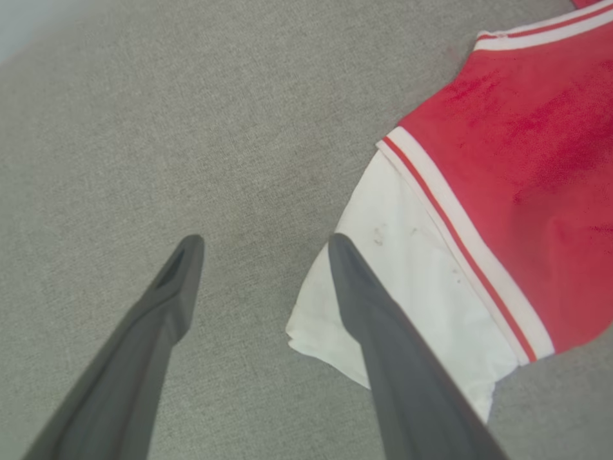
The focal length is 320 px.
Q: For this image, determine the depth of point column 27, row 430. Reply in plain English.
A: Point column 27, row 430 appears at a camera distance of 8.0 in.
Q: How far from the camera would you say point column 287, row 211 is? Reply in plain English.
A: Measured from the camera, point column 287, row 211 is 8.0 in away.
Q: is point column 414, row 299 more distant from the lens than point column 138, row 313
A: Yes.
